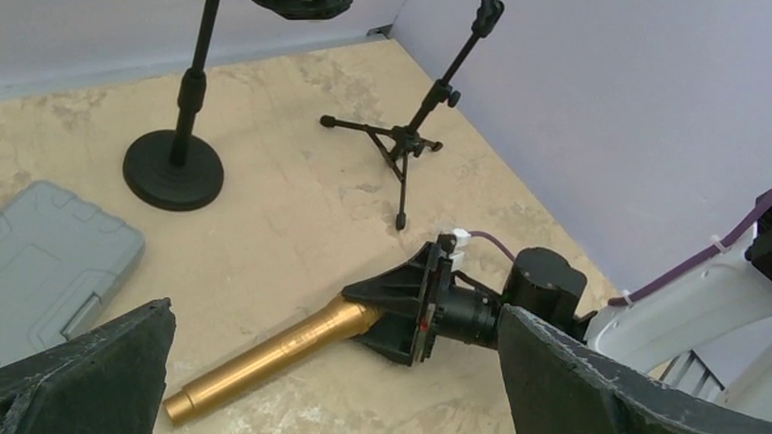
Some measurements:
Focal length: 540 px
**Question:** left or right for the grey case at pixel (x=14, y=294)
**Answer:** Left.

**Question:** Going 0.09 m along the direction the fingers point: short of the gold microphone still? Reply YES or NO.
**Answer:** YES.

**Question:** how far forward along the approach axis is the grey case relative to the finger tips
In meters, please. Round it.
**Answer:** 0.16 m.

